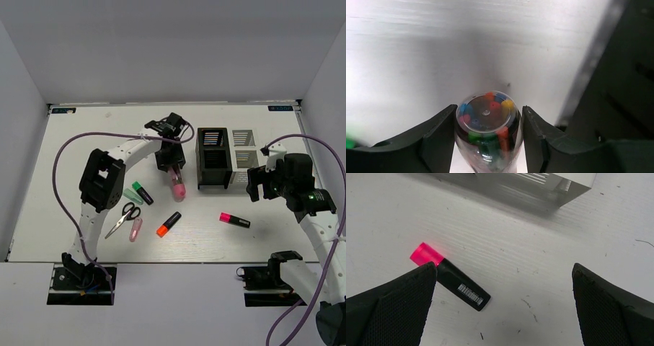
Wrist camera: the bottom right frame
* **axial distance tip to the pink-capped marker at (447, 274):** 6.7 centimetres.
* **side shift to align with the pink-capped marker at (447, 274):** Left: 7.0 centimetres.
